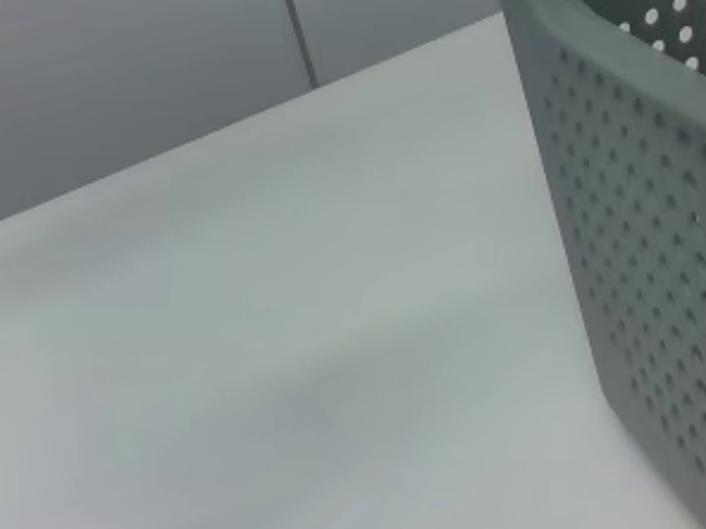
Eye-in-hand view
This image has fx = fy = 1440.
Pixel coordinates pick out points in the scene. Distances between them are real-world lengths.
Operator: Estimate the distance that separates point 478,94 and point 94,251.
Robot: 19.5 cm.
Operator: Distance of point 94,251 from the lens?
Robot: 65.9 cm.
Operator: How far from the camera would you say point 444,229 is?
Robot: 58.5 cm.
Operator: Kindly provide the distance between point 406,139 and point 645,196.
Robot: 33.9 cm.
